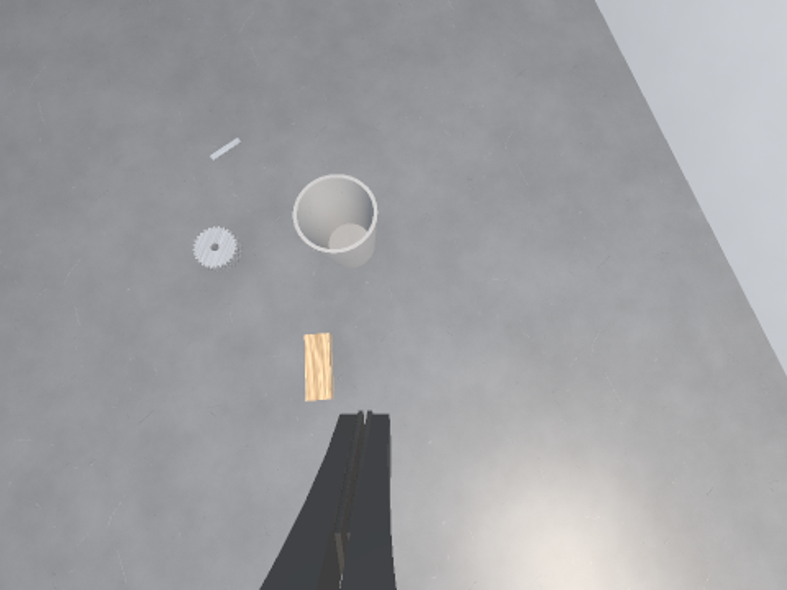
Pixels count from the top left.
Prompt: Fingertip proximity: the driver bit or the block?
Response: block

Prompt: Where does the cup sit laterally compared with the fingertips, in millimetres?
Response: left by 64

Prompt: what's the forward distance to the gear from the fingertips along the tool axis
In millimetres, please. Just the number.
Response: 301

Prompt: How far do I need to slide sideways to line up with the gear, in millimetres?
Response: left by 180

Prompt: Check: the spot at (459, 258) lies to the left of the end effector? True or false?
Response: false

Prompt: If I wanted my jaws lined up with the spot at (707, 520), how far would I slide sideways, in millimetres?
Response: right by 253

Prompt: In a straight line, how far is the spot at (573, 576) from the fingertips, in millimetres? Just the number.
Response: 342

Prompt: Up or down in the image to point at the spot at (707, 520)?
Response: down

